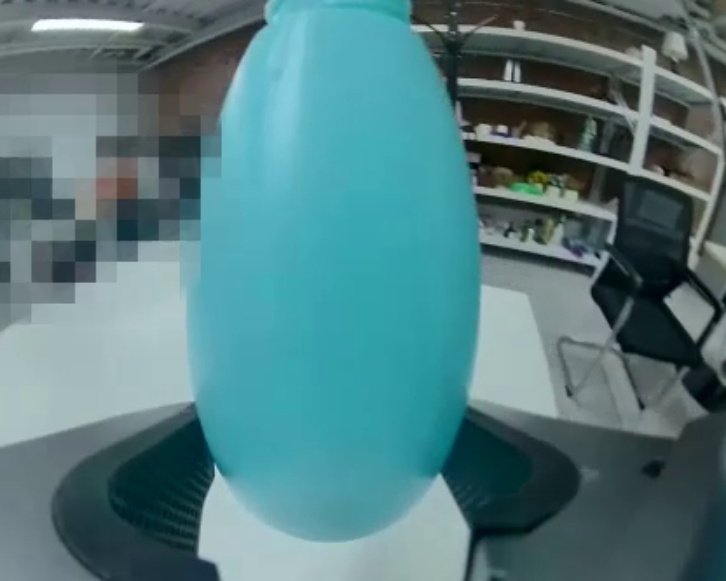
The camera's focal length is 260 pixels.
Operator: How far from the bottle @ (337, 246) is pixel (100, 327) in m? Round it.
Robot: 0.47 metres
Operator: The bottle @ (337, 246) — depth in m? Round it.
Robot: 0.04 metres
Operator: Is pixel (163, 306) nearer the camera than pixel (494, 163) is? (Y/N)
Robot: Y
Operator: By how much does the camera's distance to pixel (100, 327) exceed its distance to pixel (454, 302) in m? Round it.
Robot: 0.24 metres
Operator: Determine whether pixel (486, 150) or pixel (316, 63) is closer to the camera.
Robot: Pixel (316, 63)
